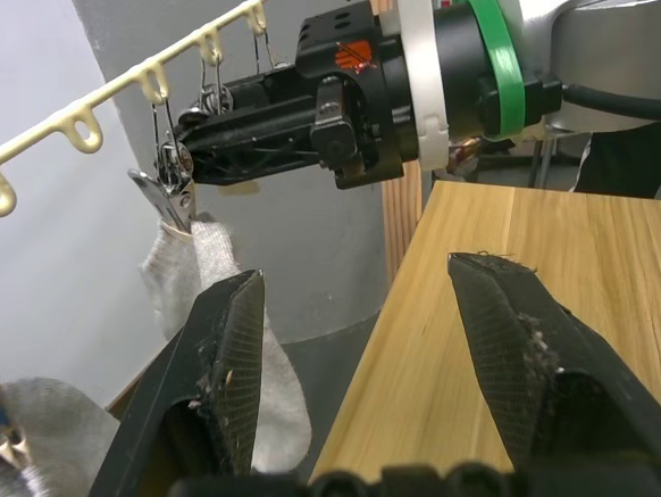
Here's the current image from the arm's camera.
More than 80 centimetres between the camera and point <387, 308>? Return a boolean.
Answer:
false
checking depth order, point <376, 358> or point <527, 48> nearer the camera? Reply in plain English.
Answer:
Point <527, 48> is nearer the lens.
Seen from the camera, which is farther off, point <519, 47> or point <224, 456>? Reply in plain English.
Answer:
Point <519, 47>, it's more distant.
What's the distance from my viewpoint to point <576, 55>? Reply in plain English.
Answer:
Around 14.9 centimetres.
What's the range from the camera to point <446, 122>? Reply in plain English.
Answer:
Approximately 16.3 centimetres.
